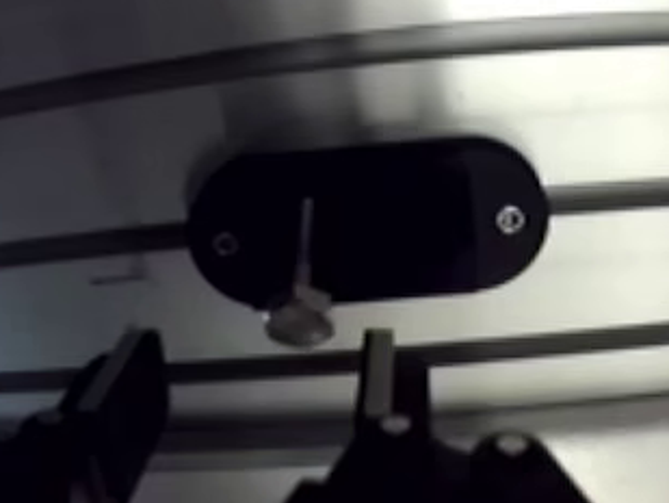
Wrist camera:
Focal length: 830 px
Between the spot at pixel 457,172 and the spot at pixel 626,467, the one more in the foreground is the spot at pixel 457,172.
The depth of the spot at pixel 200,369 is 11.0 inches.
The camera is separated from the spot at pixel 481,421 by 10.7 inches.
